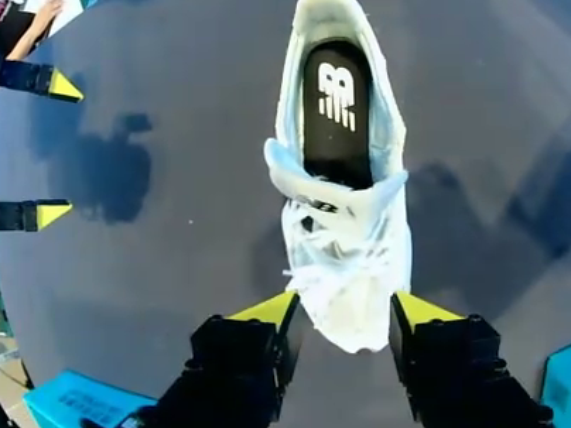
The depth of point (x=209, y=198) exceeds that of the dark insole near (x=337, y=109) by 8 centimetres.
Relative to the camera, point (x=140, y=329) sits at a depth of 34 centimetres.
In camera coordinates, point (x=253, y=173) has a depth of 30 centimetres.
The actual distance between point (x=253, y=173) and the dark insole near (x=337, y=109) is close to 11 centimetres.
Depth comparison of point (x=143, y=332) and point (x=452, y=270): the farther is point (x=143, y=332).
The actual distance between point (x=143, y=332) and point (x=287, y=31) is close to 41 centimetres.
